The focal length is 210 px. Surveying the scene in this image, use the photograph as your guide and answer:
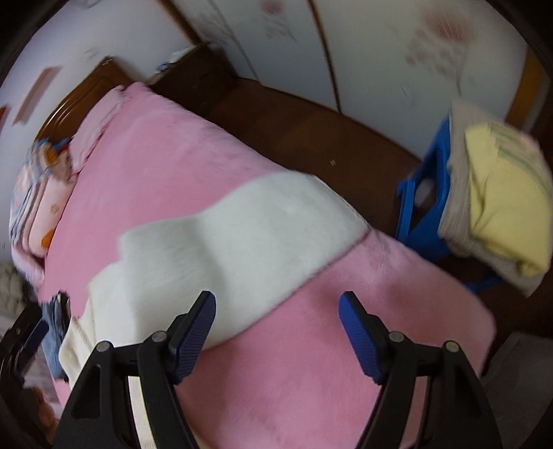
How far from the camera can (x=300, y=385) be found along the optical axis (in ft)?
0.58

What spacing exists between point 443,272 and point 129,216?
541 mm

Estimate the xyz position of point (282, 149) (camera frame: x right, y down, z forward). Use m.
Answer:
(0.030, -0.452, 1.028)

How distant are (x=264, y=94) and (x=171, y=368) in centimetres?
159.0

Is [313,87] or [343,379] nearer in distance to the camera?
[343,379]

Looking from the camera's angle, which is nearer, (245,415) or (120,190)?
(245,415)

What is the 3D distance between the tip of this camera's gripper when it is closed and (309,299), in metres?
0.09

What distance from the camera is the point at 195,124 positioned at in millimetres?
413

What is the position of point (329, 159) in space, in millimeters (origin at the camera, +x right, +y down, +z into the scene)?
(248, -361, 918)

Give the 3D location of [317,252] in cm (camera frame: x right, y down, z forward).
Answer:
(4.4, 1.7, 22.5)

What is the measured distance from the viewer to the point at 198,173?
0.32 m

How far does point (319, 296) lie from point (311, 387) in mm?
98

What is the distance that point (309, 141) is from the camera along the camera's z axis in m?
0.99

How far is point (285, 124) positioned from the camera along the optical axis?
3.537 ft

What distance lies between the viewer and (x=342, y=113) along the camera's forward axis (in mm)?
884

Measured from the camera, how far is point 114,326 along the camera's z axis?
269mm

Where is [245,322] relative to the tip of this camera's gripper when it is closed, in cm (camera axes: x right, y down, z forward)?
(-3.5, 5.6, 8.6)

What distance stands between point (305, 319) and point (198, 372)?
156 millimetres

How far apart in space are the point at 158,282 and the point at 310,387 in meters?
0.23

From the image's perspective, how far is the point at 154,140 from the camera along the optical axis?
45.3 centimetres

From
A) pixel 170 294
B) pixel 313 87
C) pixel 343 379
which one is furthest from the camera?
pixel 313 87

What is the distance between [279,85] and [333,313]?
1318 millimetres

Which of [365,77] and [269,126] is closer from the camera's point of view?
[365,77]

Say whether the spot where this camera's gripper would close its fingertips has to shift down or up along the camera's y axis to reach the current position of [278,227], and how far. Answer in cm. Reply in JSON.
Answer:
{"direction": "up", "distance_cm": 4.7}

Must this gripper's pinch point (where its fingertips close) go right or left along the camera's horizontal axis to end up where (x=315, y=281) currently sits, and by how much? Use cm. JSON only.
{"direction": "right", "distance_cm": 3.9}

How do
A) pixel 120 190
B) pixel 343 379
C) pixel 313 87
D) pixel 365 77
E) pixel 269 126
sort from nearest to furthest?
pixel 343 379
pixel 120 190
pixel 365 77
pixel 313 87
pixel 269 126

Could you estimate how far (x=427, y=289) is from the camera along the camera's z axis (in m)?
0.18
